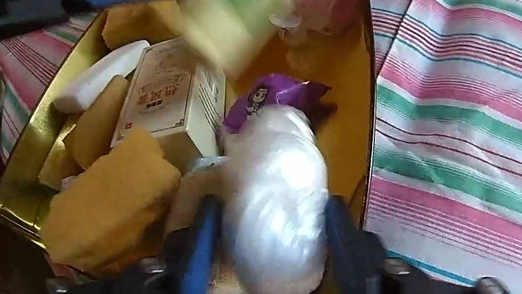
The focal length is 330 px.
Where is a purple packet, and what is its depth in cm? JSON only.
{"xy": [279, 89], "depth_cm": 18.8}
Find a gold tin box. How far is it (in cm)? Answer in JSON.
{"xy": [335, 61], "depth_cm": 23.6}
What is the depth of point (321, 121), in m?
0.21
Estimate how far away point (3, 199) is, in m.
0.20
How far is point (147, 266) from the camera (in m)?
0.07
